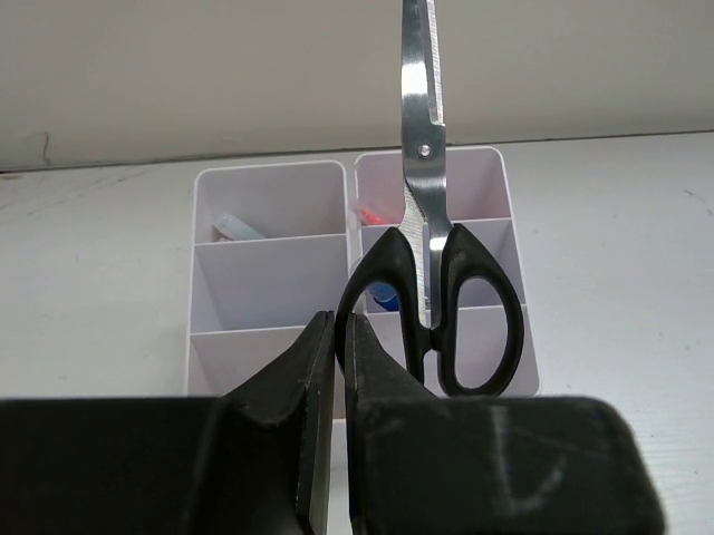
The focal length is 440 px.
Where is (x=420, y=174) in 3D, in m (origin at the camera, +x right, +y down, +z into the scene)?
(0.019, -0.032, 0.140)

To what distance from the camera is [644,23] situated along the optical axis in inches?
18.10

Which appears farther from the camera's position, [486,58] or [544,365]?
[486,58]

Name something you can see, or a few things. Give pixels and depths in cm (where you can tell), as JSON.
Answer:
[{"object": "trays", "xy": [268, 240], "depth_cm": 26.1}, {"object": "black-handled scissors", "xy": [430, 279], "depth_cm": 14.3}, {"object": "blue-capped bottle", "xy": [385, 295]}]

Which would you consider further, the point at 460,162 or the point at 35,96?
the point at 35,96

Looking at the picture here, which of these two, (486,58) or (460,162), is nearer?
(460,162)

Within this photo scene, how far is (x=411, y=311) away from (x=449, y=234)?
0.03m

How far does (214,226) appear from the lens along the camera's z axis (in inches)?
11.46

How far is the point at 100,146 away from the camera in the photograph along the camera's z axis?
552mm

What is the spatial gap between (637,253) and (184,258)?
0.42 meters

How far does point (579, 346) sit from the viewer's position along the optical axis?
332 millimetres

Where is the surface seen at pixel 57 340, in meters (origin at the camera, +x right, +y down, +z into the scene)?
(-0.252, 0.056, 0.359)

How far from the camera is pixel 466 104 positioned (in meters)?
0.52

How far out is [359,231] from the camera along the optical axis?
0.26 metres

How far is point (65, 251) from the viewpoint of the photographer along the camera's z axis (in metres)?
0.43

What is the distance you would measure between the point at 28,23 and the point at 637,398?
65.2 centimetres

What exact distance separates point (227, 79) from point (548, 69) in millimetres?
366

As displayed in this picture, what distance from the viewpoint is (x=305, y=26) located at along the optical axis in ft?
1.49
